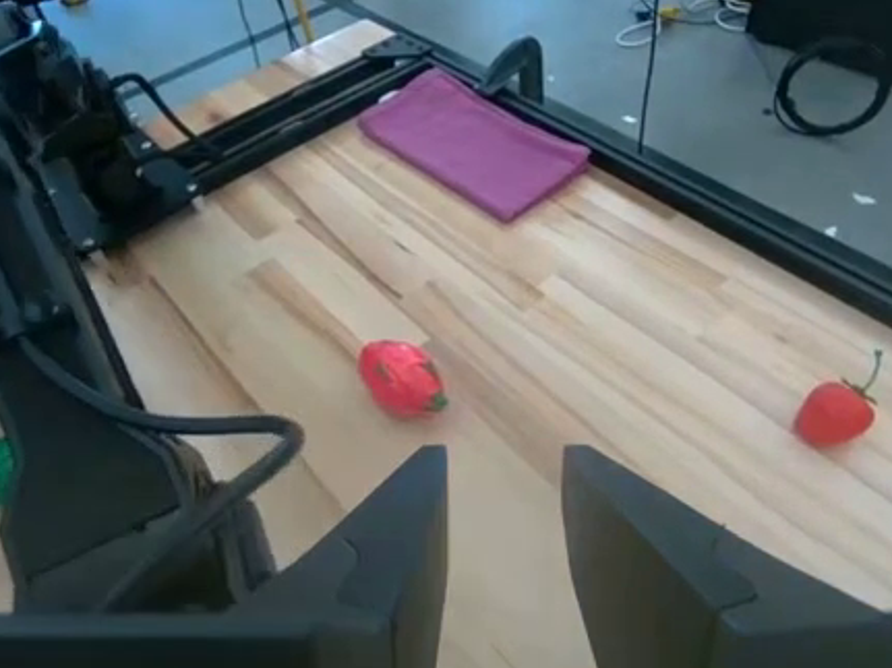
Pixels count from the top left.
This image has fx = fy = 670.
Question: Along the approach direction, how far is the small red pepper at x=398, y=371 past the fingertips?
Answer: 33.0 cm

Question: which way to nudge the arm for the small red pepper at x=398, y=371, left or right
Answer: left

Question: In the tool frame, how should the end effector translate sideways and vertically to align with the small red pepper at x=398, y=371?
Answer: 4.7 cm left / 11.9 cm down

